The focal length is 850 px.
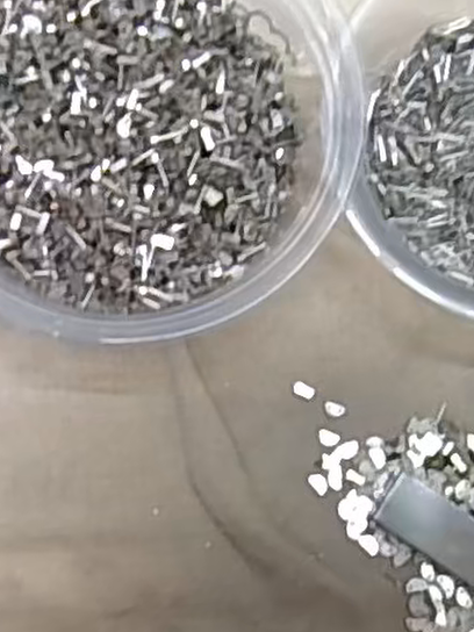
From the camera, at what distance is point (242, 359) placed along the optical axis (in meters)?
0.274

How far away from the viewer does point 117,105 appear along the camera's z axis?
0.785 ft

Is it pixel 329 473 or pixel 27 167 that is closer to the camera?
pixel 27 167

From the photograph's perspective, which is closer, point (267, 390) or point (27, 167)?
point (27, 167)

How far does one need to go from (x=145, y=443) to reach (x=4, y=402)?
0.153 feet

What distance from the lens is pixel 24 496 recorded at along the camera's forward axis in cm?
26.2

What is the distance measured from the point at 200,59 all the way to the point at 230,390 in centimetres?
10.2

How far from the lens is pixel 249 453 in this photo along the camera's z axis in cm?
26.8

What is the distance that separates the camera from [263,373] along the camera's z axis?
274 mm

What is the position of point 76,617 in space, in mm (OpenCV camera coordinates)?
(-49, 92, 255)

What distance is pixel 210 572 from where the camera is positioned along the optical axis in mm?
263

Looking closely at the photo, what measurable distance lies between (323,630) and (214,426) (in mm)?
71

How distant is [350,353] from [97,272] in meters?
0.088

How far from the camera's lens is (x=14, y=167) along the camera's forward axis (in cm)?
23.9

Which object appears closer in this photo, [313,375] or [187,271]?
[187,271]

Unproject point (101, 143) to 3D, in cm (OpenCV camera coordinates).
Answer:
(-3.8, -4.8, 23.7)

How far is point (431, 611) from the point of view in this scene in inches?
10.42

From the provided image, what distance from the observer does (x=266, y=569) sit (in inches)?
10.37

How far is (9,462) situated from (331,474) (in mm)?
101

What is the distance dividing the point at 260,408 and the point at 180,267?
0.054 m

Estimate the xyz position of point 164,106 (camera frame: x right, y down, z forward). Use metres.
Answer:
(-0.021, -0.060, 0.246)
